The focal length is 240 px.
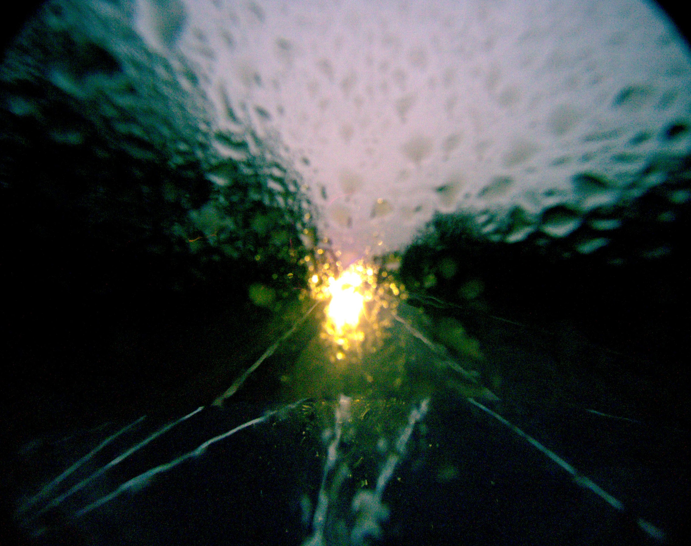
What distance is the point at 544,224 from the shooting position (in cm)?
2713

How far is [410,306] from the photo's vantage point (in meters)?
11.9

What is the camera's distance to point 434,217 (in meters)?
33.5

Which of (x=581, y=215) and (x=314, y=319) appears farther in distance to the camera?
(x=581, y=215)

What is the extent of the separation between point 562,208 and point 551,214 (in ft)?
3.43

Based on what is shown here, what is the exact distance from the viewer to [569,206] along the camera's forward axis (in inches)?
1038

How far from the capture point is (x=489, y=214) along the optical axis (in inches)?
972

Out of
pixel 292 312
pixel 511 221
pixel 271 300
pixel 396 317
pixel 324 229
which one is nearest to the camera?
pixel 396 317

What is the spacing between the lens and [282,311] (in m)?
12.4

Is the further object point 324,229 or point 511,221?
point 324,229

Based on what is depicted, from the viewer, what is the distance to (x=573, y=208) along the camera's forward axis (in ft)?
86.0

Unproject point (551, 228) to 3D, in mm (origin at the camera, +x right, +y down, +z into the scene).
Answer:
(22175, -5054, 26254)

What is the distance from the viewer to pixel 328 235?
42.8m

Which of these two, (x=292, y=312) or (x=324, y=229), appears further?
(x=324, y=229)

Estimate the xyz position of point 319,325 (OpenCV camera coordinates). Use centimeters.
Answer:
(-91, 165, 805)

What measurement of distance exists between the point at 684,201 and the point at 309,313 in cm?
1889

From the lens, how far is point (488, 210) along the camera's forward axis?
2535 centimetres

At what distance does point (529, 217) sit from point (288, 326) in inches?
1064

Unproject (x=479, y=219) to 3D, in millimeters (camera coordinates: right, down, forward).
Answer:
(15775, -6749, 28880)

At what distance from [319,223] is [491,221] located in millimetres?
27295

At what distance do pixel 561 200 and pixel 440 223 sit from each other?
42.3ft

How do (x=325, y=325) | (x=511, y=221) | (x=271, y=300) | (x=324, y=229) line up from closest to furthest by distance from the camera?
(x=325, y=325) → (x=271, y=300) → (x=511, y=221) → (x=324, y=229)

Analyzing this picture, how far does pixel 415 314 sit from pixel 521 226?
19.7 meters
